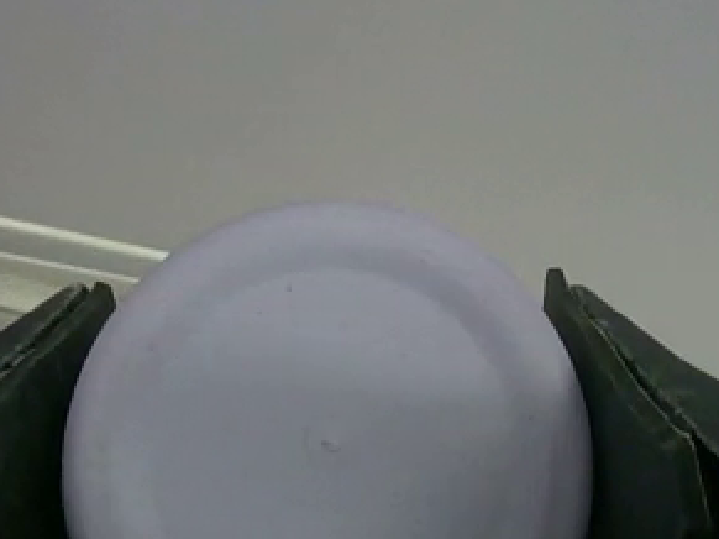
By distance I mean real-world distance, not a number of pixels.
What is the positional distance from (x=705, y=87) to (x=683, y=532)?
1.052 ft

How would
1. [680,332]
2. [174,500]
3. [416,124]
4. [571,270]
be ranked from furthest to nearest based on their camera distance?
[680,332] > [571,270] > [416,124] > [174,500]

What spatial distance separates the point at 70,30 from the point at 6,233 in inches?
6.13

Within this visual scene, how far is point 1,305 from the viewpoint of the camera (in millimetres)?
514

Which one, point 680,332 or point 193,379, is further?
point 680,332

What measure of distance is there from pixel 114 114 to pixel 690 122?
25.0cm

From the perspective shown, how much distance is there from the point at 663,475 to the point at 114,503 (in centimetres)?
5.9

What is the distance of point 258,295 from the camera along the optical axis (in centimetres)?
11.7

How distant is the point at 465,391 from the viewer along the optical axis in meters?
0.11

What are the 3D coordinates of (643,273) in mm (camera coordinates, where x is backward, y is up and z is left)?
(-477, -1, -141)

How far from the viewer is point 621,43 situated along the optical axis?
0.36 metres

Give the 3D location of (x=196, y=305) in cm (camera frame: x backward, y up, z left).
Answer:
(-11.7, -0.4, 2.0)

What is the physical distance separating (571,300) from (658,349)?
0.01m

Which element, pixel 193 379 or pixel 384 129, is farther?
pixel 384 129

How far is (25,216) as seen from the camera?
0.50 m

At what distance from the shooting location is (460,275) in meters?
0.12

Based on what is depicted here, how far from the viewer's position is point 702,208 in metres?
0.43

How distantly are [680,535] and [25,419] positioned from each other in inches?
2.85

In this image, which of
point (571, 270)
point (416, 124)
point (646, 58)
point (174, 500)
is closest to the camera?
point (174, 500)

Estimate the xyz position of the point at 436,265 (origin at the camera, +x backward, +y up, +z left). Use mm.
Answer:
(-119, 1, -9)

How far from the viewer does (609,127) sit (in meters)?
0.40

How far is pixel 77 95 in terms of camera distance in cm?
42.3

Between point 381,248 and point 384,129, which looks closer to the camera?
point 381,248
